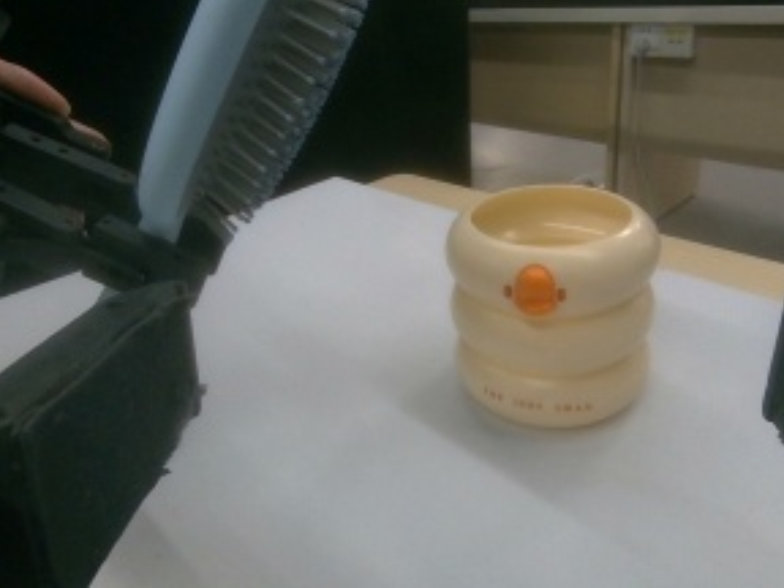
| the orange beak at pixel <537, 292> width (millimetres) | 22 |
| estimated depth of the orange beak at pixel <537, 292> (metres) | 0.255 |
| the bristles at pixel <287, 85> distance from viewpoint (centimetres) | 17.9 |
